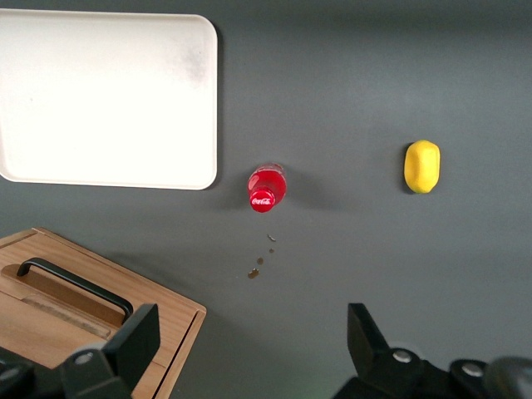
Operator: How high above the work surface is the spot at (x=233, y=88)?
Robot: Roughly 0.000 m
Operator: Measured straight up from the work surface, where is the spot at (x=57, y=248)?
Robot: Roughly 0.037 m
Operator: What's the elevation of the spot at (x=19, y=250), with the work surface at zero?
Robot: Roughly 0.081 m
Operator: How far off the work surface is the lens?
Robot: Roughly 0.532 m
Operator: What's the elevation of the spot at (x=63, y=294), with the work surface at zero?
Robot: Roughly 0.131 m
